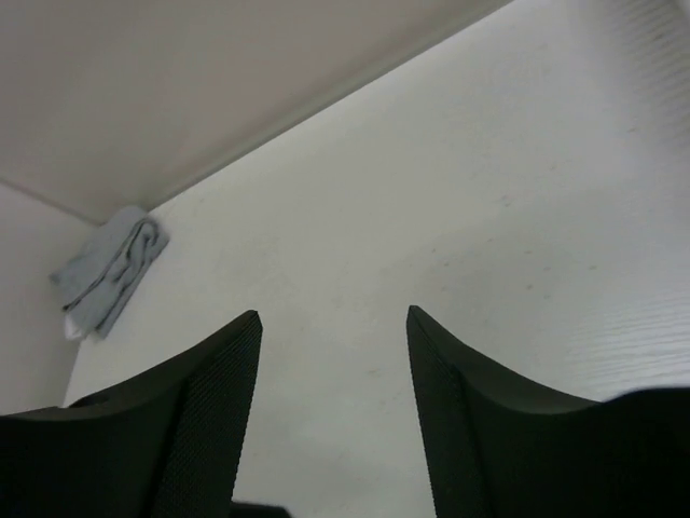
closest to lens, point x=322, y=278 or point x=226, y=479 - Point x=226, y=479
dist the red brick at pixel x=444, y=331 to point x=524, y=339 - No red brick in this image
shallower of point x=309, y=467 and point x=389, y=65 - Point x=309, y=467
